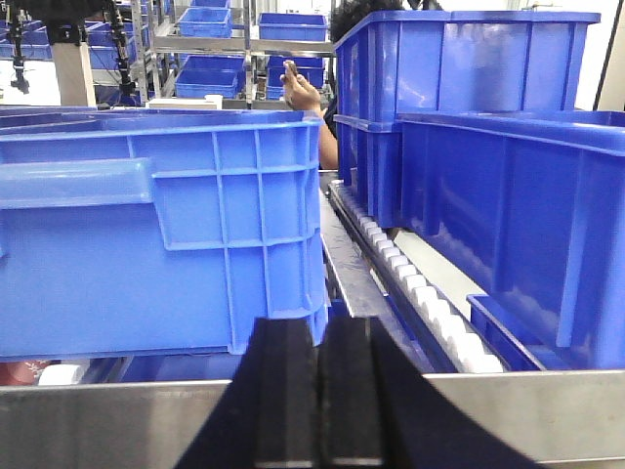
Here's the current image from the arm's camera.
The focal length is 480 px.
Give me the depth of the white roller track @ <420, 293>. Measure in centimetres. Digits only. 50.2
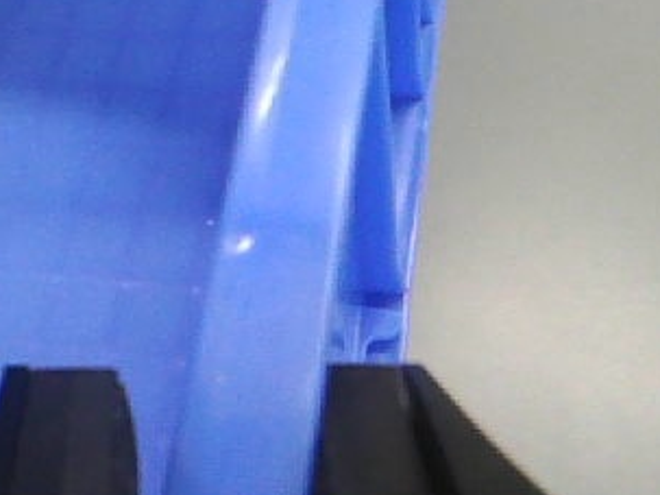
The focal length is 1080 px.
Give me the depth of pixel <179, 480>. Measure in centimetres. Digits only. 11.8
